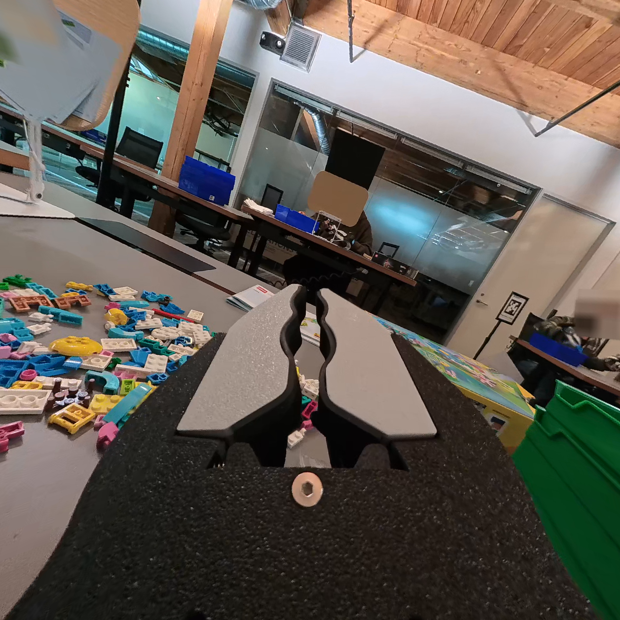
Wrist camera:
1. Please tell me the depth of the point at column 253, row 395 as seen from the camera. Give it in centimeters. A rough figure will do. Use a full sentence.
The point at column 253, row 395 has a depth from the camera of 7 cm.
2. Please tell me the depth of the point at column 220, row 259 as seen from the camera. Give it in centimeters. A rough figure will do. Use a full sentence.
The point at column 220, row 259 has a depth from the camera of 358 cm.
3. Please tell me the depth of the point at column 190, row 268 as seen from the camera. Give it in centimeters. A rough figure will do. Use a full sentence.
The point at column 190, row 268 has a depth from the camera of 50 cm.
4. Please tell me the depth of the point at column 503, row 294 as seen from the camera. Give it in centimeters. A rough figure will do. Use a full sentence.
The point at column 503, row 294 has a depth from the camera of 361 cm.
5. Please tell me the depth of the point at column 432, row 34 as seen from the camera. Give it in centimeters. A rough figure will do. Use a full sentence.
The point at column 432, row 34 has a depth from the camera of 298 cm.
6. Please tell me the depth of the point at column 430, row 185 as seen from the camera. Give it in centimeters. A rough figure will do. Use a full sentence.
The point at column 430, row 185 has a depth from the camera of 348 cm.
